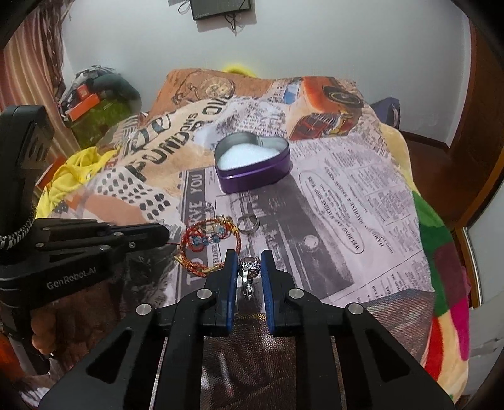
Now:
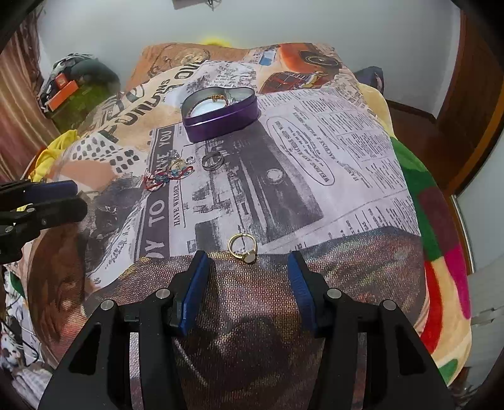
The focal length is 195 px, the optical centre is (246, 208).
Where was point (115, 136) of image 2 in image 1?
[143, 174]
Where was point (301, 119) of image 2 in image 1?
[332, 175]
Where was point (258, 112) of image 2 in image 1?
[290, 164]
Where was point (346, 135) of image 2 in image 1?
[373, 194]
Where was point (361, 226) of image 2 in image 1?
[384, 291]
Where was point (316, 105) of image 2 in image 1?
[345, 158]
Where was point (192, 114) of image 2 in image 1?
[226, 164]
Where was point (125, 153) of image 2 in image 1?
[155, 197]
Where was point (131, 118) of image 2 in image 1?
[159, 156]
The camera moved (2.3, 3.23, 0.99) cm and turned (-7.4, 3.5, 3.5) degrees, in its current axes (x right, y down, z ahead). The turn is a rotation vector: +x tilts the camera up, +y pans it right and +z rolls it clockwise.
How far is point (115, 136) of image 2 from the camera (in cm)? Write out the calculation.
Same point in image 1: (143, 174)
Lens distortion: too large to triangulate
Estimated depth ≈ 21.4 cm
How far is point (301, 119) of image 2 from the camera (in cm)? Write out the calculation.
Same point in image 1: (332, 175)
Lens distortion: too large to triangulate
Estimated depth ≈ 21.1 cm
